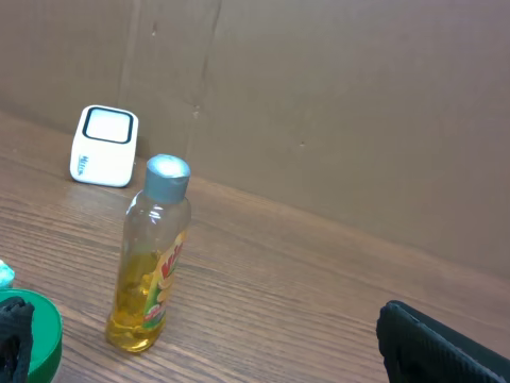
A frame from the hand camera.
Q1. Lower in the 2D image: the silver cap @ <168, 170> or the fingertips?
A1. the fingertips

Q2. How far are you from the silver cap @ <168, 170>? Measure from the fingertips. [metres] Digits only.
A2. 0.151

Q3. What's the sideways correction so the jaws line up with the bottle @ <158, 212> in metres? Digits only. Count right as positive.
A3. -0.039

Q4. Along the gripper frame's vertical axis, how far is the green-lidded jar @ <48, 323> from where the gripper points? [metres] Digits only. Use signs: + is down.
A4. 0.079

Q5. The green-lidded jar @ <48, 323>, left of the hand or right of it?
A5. left

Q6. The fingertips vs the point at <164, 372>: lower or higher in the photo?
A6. higher

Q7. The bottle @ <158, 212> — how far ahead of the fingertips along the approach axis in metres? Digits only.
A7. 0.139

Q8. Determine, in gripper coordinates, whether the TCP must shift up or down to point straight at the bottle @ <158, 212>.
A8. down

